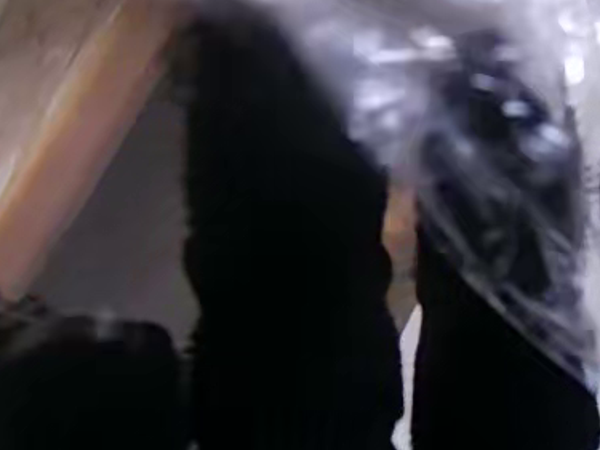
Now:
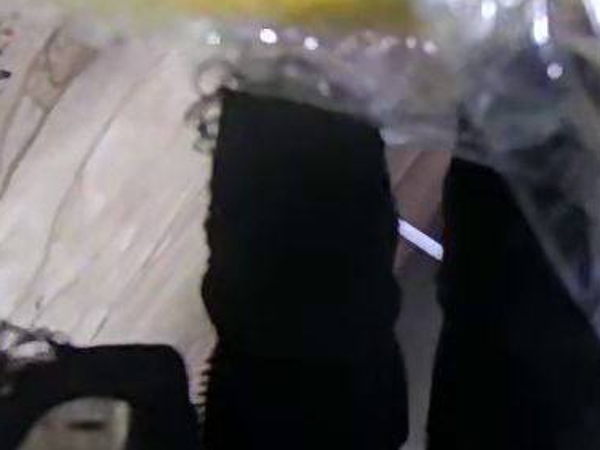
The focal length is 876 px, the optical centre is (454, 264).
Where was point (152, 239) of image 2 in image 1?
out of view
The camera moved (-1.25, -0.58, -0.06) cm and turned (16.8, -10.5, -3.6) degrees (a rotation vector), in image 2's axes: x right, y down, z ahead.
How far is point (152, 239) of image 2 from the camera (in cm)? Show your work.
In image 1: out of view, so can't triangulate
Depth ~ 30.7 cm
